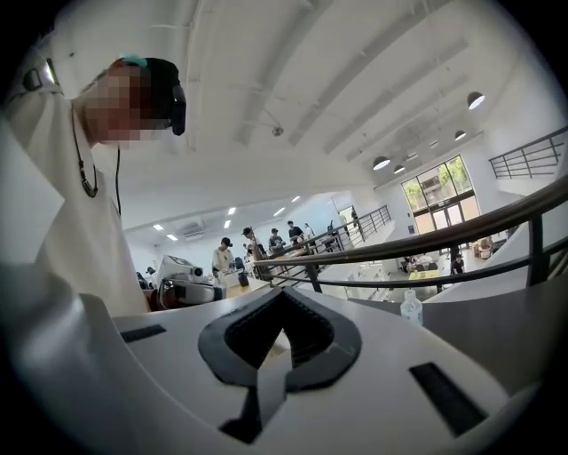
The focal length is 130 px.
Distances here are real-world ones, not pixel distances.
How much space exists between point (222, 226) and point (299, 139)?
5317 millimetres

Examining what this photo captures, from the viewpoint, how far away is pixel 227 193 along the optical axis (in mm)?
2433

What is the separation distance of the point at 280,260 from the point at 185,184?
84.50 inches

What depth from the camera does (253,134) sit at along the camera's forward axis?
8.477 ft

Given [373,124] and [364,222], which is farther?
[364,222]

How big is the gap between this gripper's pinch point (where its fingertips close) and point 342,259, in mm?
806

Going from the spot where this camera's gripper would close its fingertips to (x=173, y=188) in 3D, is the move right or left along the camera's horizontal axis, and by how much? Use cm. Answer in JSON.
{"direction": "left", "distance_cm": 194.5}

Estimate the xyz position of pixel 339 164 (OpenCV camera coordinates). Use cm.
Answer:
(206.1, -222.1, 462.3)

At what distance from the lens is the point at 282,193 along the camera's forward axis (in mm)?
3108

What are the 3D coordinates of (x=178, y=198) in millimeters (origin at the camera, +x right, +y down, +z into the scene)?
(-1825, -435, 1950)

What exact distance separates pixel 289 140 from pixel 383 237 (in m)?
4.988

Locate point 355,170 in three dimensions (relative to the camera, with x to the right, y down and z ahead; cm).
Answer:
(303.2, -230.1, 516.0)

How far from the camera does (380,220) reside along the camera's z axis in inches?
213.41

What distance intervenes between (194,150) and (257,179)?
142.2cm

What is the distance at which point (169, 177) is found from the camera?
1.923 meters

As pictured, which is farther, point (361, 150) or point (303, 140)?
point (361, 150)

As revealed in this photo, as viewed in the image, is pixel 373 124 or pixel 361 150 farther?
pixel 361 150

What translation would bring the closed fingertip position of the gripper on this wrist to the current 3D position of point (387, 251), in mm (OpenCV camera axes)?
(511, 85, 453)

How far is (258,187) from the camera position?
2.814m

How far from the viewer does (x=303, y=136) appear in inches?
130.51

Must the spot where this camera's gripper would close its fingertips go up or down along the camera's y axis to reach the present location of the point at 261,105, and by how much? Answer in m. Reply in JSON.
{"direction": "up", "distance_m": 2.165}

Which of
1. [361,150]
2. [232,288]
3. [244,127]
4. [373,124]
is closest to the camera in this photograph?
[232,288]

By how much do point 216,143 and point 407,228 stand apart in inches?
325.49

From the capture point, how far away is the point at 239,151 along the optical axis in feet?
9.059

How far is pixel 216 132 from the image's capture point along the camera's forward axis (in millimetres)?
2202

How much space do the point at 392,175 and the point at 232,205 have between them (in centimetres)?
698.8

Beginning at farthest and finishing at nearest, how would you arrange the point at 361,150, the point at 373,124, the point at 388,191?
the point at 388,191 > the point at 361,150 > the point at 373,124
